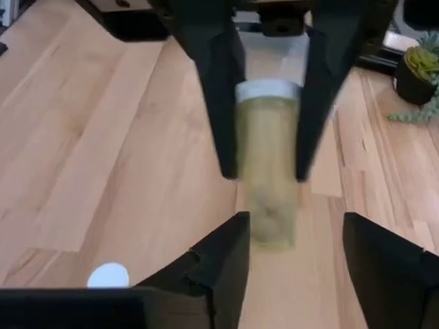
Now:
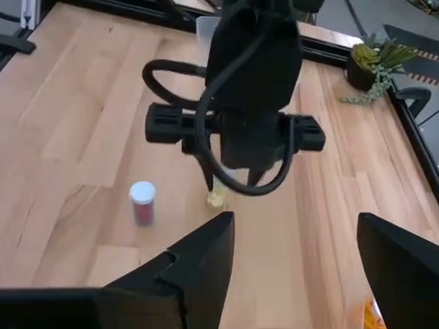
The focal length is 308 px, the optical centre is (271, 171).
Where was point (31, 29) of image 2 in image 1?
[6, 26]
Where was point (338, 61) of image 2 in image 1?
[386, 68]
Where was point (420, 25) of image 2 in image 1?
out of view
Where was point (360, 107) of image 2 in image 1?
[414, 127]
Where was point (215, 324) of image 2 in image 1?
on the gripper
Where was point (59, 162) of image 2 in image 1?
[9, 212]
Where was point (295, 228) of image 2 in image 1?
[333, 312]
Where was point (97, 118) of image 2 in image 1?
[73, 146]
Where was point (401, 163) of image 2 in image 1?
out of view
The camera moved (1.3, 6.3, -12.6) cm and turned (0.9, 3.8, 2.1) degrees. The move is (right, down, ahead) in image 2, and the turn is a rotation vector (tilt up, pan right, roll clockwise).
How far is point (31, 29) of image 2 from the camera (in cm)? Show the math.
In image 1: (6, 26)
Lens distortion: small
Corrected for the turn = (6, 26) rotated by (-0.9, -3.8, -2.1) degrees = (-35, 34)
Disparity in x = -35 - 31 = -66 px
Pixels from centre = -35 - 271 = -306 px
Depth = (focal length × move right - pixels from centre × move ahead) / disparity = (308 × 1.3 - (-306) × (-12.6)) / (-66) = (400.4 - 3855.6) / (-66) = -3455.2 / (-66) = 52.4 cm
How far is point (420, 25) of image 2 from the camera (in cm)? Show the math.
In image 1: out of view, so can't triangulate
Depth ≈ 355.3 cm
